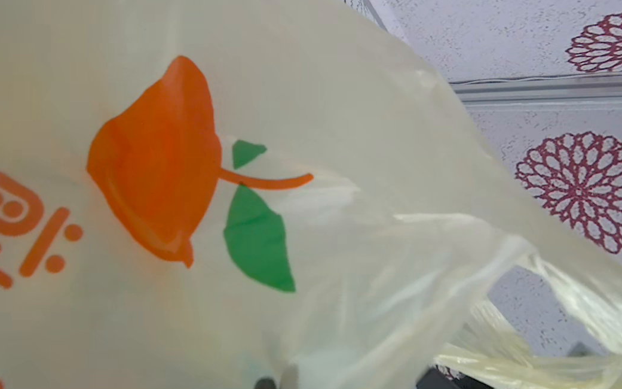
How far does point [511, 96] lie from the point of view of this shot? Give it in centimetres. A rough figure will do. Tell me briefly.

The distance from the camera to point [511, 96] is 79 cm.

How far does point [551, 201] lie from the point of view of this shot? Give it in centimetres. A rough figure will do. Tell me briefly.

The distance from the camera to point [551, 201] is 74 cm.

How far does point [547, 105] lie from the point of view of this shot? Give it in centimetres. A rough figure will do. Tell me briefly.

The distance from the camera to point [547, 105] is 77 cm.

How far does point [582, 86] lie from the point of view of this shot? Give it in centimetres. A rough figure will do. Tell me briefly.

The distance from the camera to point [582, 86] is 73 cm.

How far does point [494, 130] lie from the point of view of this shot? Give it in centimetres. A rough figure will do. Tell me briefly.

The distance from the camera to point [494, 130] is 82 cm.

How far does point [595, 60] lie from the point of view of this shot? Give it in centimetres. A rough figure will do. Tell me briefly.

The distance from the camera to point [595, 60] is 68 cm.

